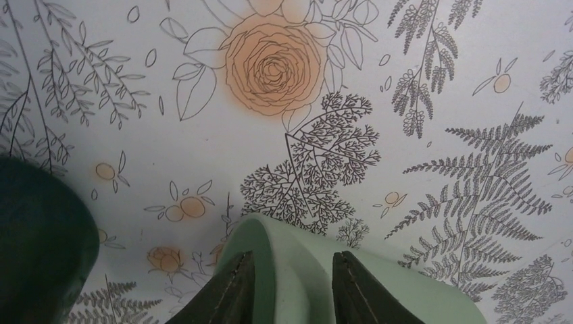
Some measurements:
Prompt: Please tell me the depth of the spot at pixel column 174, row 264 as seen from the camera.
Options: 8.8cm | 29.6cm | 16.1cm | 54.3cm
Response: 16.1cm

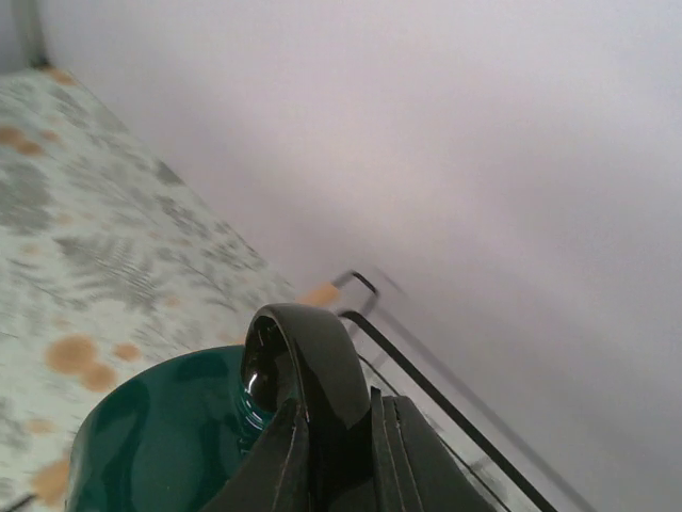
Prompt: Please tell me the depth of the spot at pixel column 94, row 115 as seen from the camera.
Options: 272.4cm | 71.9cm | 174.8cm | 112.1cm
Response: 71.9cm

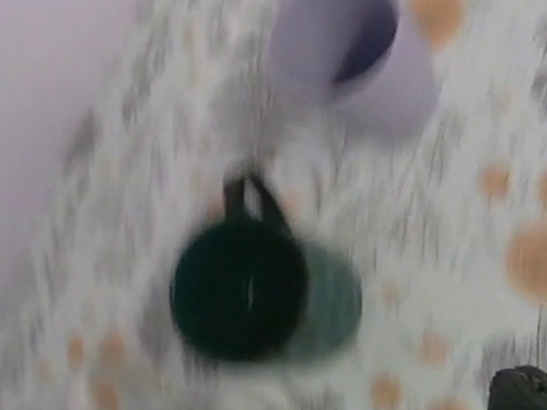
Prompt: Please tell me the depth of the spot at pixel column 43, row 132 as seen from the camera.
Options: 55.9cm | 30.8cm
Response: 55.9cm

